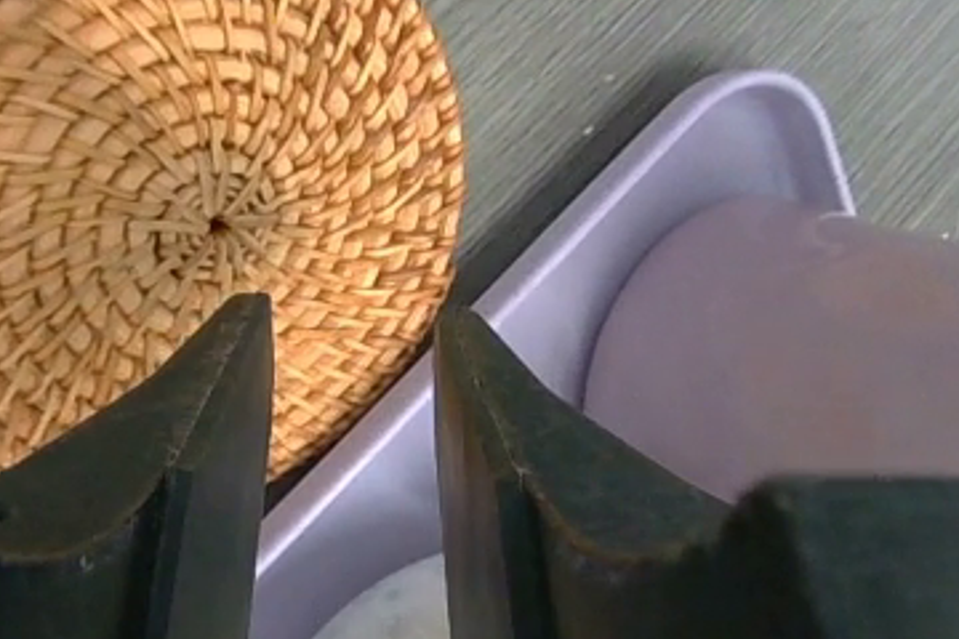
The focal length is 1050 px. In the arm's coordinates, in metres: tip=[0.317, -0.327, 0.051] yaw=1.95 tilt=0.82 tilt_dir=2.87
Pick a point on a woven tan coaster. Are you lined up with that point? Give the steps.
Woven tan coaster: at (177, 102)
Going straight down, the gripper lands at: (248, 259)
Offset right in the image: about -0.013 m
Offset up in the image: about 0.028 m
Image right, in the arm's axes = (cos(yaw), sin(yaw)) = (cos(1.95), sin(1.95)) = (-0.370, 0.929)
Image up, in the arm's axes = (-sin(yaw), cos(yaw)) = (-0.929, -0.370)
Move = offset right * image right + offset up * image up = -0.013 * (-0.370, 0.929) + 0.028 * (-0.929, -0.370) = (-0.021, -0.022) m
Goal = tip + move = (0.317, -0.327) + (-0.021, -0.022) = (0.296, -0.349) m
Length of the move = sqrt((-0.021)^2 + (-0.022)^2) = 0.030 m
Lined up (within 0.02 m)? 0.030 >= 0.02, so no
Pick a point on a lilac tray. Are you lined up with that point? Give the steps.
Lilac tray: at (744, 134)
Going straight down, the gripper lands at: (248, 259)
Offset right in the image: about 0.125 m
Offset up in the image: about 0.009 m
Image right, in the arm's axes = (cos(yaw), sin(yaw)) = (cos(1.95), sin(1.95)) = (-0.370, 0.929)
Image up, in the arm's axes = (-sin(yaw), cos(yaw)) = (-0.929, -0.370)
Move = offset right * image right + offset up * image up = 0.125 * (-0.370, 0.929) + 0.009 * (-0.929, -0.370) = (-0.055, 0.113) m
Goal = tip + move = (0.317, -0.327) + (-0.055, 0.113) = (0.262, -0.214) m
Length of the move = sqrt((-0.055)^2 + 0.113^2) = 0.126 m
Lined up (within 0.02 m)? 0.126 >= 0.02, so no
